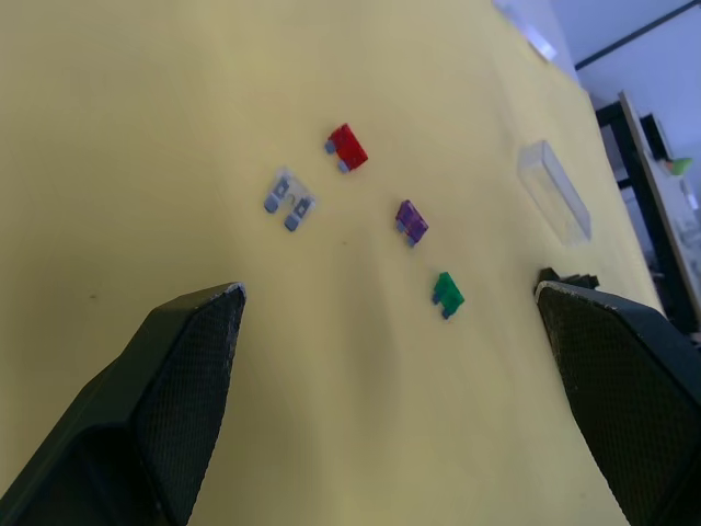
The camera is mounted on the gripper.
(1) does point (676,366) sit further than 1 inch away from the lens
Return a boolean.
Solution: True
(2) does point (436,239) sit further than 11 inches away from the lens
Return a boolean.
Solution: False
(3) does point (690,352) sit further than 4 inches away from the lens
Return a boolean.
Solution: False
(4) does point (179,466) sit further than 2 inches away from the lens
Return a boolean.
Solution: True
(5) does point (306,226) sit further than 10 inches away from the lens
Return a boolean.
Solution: False
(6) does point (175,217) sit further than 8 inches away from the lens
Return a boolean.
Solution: False
